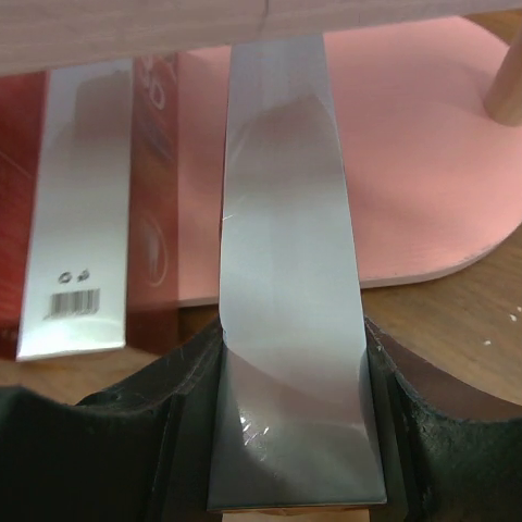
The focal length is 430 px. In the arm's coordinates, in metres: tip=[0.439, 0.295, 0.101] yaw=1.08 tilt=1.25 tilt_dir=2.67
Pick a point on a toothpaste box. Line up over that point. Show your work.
Toothpaste box: at (286, 261)
Where the gripper would land: (295, 319)
Error right in the picture ≈ 0.001 m
Error up in the picture ≈ 0.009 m
Picture right, in the arm's axes = (cos(yaw), sin(yaw)) = (cos(1.08), sin(1.08)) = (0.471, 0.882)
Picture up, in the arm's axes = (-sin(yaw), cos(yaw)) = (-0.882, 0.471)
Move = error right * picture right + error up * picture up = 0.001 * (0.471, 0.882) + 0.009 * (-0.882, 0.471) = (-0.007, 0.005) m
Goal = tip + move = (0.439, 0.295) + (-0.007, 0.005) = (0.432, 0.300) m
Distance to move = sqrt((-0.007)^2 + 0.005^2) = 0.009 m
Lined up before moving (within 0.02 m)? 0.009 < 0.02, so yes
